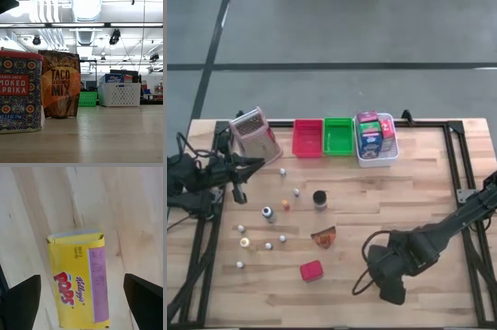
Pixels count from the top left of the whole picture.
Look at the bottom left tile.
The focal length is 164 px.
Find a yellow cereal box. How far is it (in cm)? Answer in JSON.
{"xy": [79, 286], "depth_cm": 10.9}
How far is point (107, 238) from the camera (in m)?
0.222
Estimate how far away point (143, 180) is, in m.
0.199
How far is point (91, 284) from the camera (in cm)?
10.8
